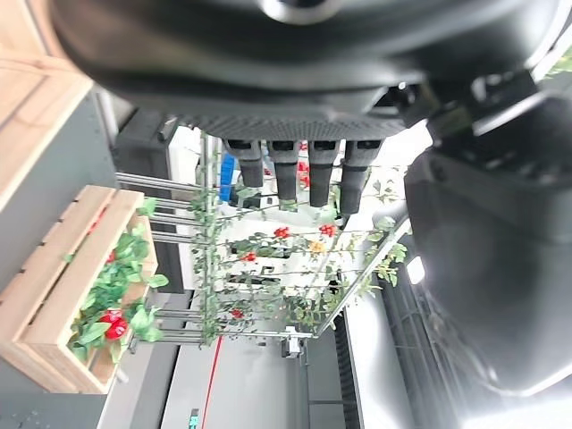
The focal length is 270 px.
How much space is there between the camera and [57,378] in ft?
1.868

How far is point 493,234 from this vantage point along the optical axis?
0.075 metres

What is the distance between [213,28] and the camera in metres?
0.045

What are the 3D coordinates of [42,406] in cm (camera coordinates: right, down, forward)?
(-59.3, 42.0, 61.6)

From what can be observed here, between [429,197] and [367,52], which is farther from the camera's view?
[429,197]

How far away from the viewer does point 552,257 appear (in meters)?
0.067

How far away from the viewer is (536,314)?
0.073 meters

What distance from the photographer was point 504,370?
8.5cm

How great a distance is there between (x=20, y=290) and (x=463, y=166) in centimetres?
72.9

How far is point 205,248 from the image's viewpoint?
4.693ft

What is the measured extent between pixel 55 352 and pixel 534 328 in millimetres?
703

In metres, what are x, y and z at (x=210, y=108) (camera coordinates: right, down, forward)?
(-0.020, -0.026, 0.061)

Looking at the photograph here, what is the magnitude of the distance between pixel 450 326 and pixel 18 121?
578mm

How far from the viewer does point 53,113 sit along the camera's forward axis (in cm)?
41.5

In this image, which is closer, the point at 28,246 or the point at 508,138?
the point at 508,138

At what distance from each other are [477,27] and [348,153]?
0.291ft

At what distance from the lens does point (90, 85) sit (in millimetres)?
458

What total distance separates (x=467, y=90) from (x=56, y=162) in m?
0.752

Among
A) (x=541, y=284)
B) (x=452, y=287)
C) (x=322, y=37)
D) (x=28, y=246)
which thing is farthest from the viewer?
(x=28, y=246)

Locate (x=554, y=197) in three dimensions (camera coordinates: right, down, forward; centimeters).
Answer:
(5.9, -0.6, 6.3)

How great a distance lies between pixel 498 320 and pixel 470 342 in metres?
0.014

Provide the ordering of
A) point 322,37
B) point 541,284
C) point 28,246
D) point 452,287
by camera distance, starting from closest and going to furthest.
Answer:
point 322,37 → point 541,284 → point 452,287 → point 28,246

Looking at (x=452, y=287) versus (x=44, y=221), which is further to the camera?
(x=44, y=221)
